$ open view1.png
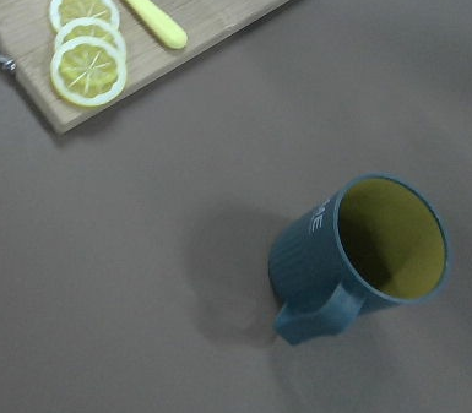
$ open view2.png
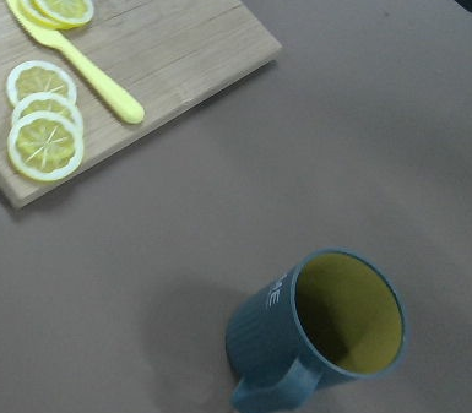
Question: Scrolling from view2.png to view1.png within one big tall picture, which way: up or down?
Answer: Down

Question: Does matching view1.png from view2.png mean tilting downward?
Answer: Yes

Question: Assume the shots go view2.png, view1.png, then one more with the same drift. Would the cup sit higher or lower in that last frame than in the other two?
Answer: Higher

